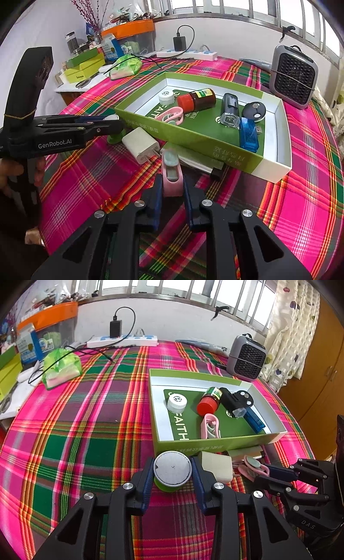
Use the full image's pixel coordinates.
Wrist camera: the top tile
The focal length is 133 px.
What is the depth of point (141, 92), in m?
0.22
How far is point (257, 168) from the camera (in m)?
0.12
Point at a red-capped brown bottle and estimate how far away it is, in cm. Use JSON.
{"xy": [197, 100], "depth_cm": 18.4}
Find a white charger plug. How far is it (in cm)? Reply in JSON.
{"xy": [140, 145], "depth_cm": 15.0}
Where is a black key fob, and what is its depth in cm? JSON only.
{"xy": [253, 112], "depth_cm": 16.7}
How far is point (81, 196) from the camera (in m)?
0.14
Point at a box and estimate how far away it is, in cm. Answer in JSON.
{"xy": [200, 137], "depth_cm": 13.1}
